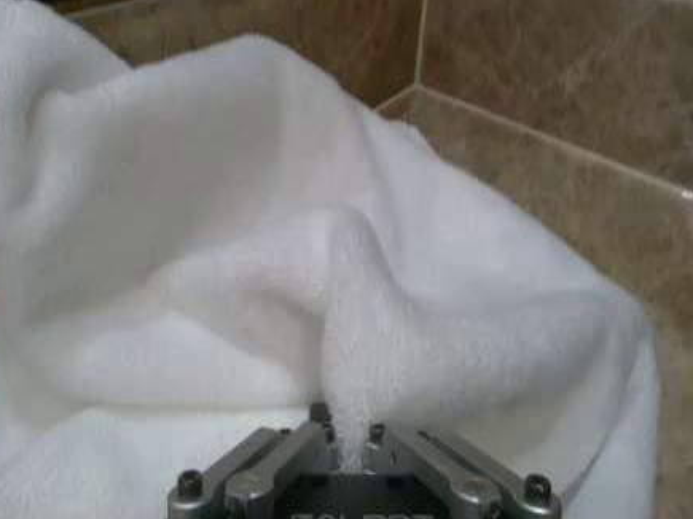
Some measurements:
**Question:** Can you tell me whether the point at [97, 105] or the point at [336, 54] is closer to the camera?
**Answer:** The point at [97, 105] is closer.

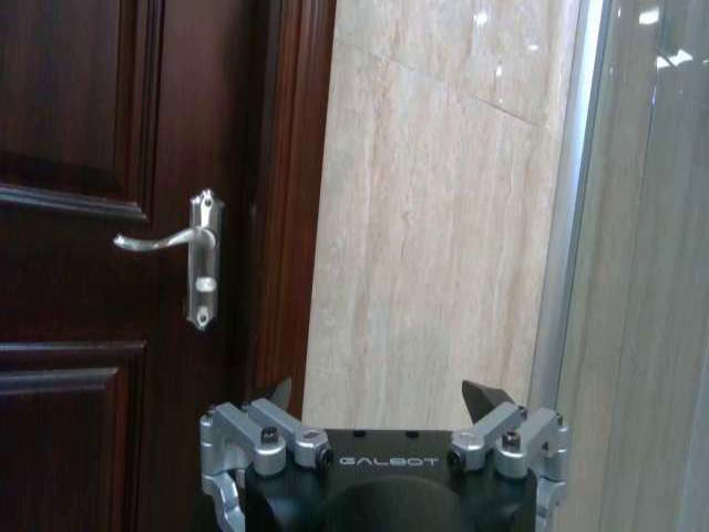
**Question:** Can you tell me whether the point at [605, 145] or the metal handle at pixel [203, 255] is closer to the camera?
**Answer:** The metal handle at pixel [203, 255] is closer.

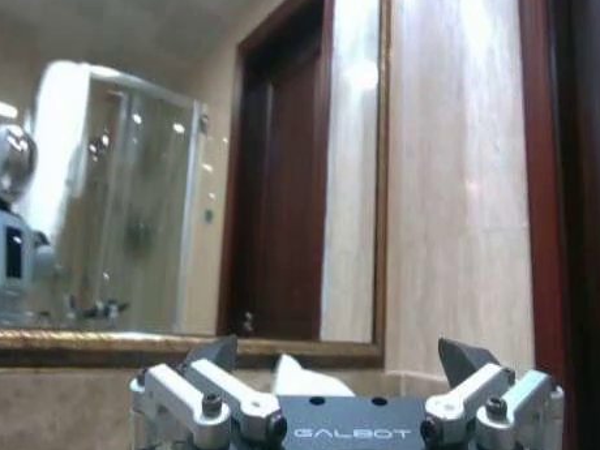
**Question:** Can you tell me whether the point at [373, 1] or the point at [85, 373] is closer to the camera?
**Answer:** The point at [85, 373] is closer.

